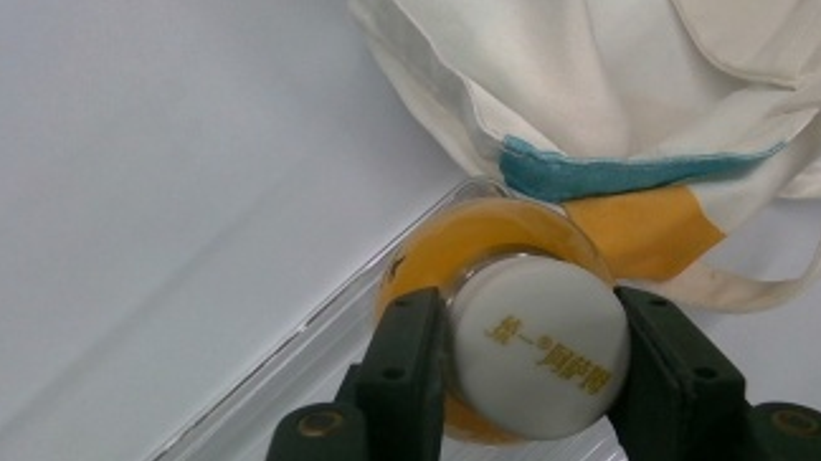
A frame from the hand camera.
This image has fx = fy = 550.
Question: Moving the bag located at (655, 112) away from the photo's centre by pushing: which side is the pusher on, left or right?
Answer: left

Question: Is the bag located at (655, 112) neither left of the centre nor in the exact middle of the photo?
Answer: yes

